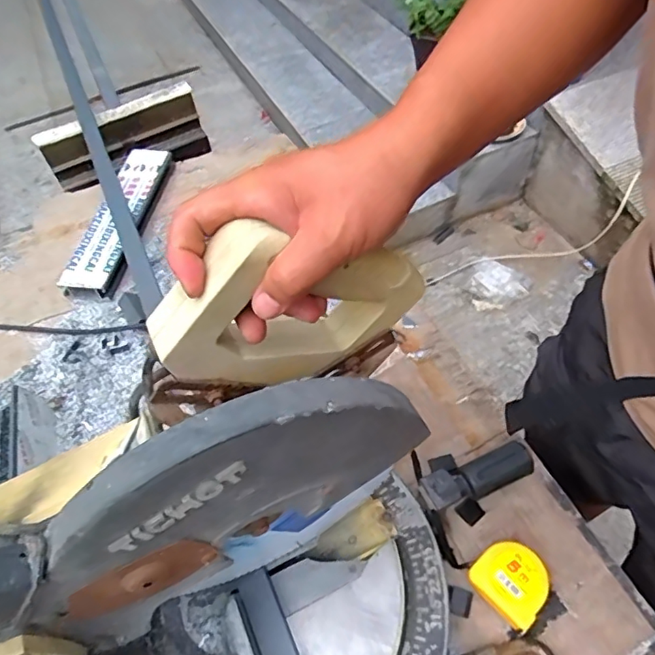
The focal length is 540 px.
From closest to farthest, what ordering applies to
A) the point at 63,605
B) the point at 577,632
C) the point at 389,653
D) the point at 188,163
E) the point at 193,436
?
1. the point at 193,436
2. the point at 63,605
3. the point at 389,653
4. the point at 577,632
5. the point at 188,163

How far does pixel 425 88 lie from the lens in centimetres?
33.0

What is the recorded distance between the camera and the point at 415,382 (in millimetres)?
705

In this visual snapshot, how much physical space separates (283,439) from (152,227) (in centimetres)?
71.4

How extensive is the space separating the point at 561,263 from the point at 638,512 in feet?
3.945

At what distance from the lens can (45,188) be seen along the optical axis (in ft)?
7.132

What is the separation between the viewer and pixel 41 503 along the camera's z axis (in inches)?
15.04

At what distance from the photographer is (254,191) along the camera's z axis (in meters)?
0.312

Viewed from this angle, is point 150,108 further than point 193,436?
Yes

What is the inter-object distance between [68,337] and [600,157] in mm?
1454

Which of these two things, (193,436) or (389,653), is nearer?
(193,436)

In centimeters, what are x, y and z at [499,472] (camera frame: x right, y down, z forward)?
(18.1, 15.3, 57.1)

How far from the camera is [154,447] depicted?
278mm

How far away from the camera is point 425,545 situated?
0.539m

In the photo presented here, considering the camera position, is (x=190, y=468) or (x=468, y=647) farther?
(x=468, y=647)

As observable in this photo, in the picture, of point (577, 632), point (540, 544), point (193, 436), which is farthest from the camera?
point (540, 544)

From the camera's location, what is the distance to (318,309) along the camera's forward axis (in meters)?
0.357

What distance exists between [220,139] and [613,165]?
160.3 centimetres

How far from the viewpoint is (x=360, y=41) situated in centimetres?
225.7

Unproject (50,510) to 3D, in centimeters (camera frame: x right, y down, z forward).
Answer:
(-19.4, 12.8, 37.9)

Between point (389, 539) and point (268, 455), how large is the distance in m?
0.275

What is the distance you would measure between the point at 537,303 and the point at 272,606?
4.439 ft

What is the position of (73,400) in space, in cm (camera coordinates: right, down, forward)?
(-33.8, 9.7, 71.9)
